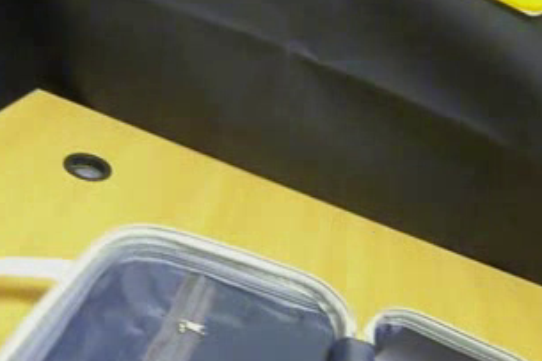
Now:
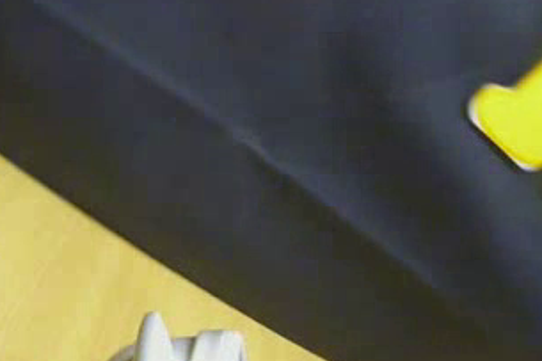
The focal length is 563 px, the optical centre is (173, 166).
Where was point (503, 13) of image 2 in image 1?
out of view
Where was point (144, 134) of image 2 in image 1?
[220, 65]
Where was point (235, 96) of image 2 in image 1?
[278, 17]
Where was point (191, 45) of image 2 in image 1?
out of view
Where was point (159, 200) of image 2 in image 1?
[248, 117]
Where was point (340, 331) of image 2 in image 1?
[438, 206]
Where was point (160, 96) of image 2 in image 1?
[222, 32]
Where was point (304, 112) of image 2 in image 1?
[335, 16]
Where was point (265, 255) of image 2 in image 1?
[349, 145]
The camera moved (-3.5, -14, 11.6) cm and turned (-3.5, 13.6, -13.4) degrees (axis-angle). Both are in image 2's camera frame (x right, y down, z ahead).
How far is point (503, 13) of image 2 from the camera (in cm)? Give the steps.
In image 1: out of view, so can't triangulate
Depth ≈ 42.6 cm
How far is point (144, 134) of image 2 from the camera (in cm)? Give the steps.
In image 1: (220, 65)
Lens distortion: too large to triangulate
Depth ≈ 52.2 cm
